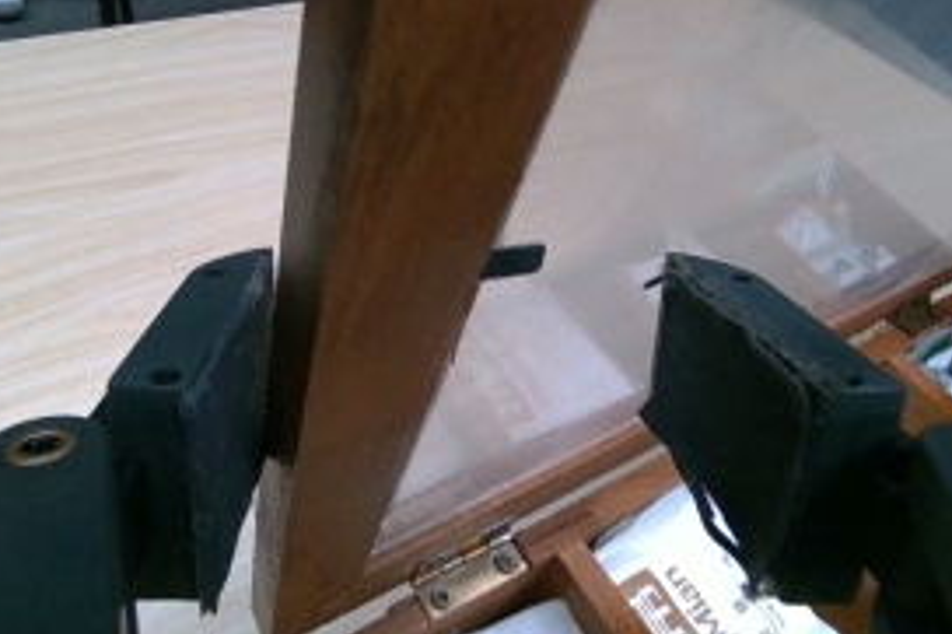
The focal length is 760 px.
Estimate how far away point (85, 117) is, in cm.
31.6
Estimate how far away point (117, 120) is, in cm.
31.7
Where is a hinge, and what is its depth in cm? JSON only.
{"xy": [460, 576], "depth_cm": 15.5}
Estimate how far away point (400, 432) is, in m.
0.092
